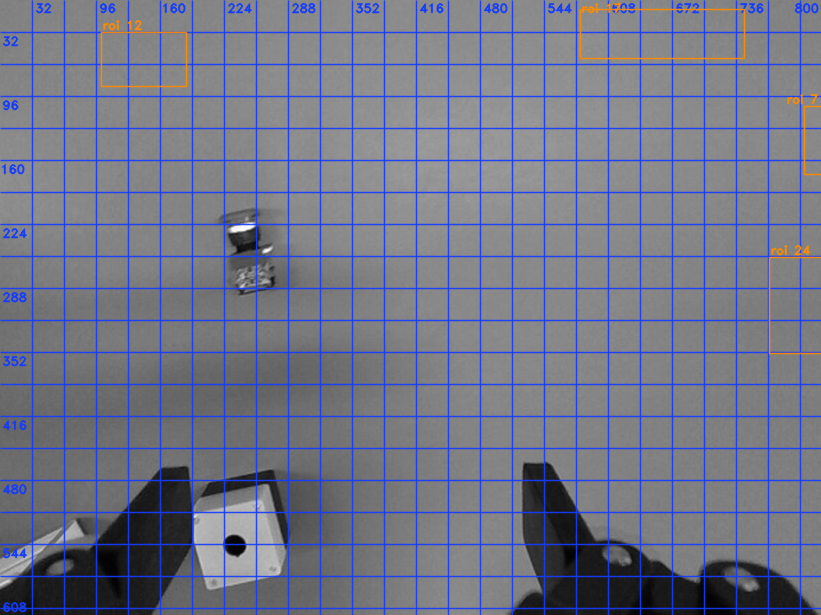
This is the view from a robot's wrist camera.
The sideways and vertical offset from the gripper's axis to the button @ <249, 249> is 12.3 cm left and 3.5 cm up.
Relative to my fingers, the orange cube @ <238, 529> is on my left.
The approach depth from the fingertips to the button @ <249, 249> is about 37.8 cm.
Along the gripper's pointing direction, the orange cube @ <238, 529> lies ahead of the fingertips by 33.5 cm.
